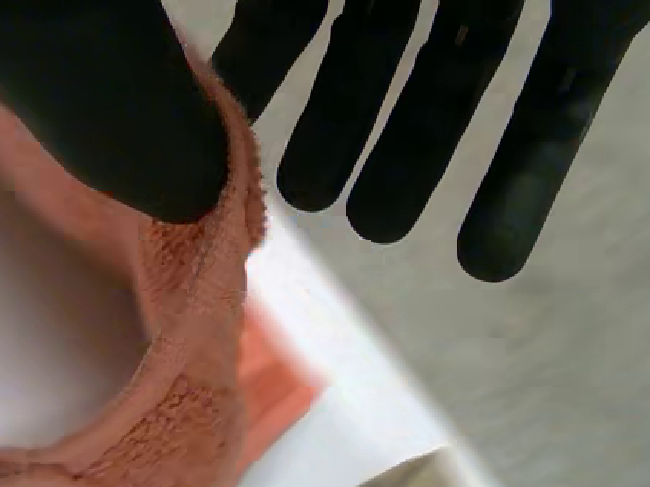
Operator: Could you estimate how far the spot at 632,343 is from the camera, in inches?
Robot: 22.1 in.
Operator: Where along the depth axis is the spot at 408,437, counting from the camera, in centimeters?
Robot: 53.0 cm.
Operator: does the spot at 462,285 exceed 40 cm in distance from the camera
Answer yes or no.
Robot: Yes.
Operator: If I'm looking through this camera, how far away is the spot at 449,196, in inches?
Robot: 23.9 in.
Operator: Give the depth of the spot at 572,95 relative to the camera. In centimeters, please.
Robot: 11.8 cm.
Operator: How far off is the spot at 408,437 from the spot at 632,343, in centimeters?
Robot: 22.7 cm.
